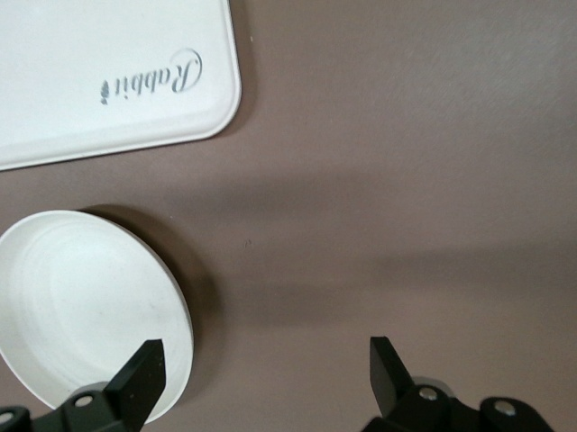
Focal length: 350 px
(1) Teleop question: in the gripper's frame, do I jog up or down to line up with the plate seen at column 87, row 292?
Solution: Down
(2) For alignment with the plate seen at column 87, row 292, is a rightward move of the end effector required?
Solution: No
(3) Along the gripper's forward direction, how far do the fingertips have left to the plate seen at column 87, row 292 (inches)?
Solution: About 5.5 in
